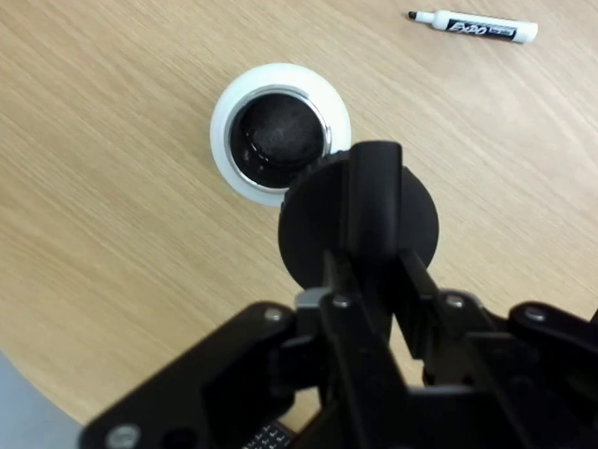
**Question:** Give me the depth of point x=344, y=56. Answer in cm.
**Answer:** 47.3

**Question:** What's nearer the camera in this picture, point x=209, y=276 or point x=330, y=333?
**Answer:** point x=330, y=333

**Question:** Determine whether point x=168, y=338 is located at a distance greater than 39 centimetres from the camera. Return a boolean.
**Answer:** true

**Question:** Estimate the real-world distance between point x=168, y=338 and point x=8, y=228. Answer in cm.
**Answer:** 22.1

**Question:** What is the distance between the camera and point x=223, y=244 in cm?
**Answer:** 52.8

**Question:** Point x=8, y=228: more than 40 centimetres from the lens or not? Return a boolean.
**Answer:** true

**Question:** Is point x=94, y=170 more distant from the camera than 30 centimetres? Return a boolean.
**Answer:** true

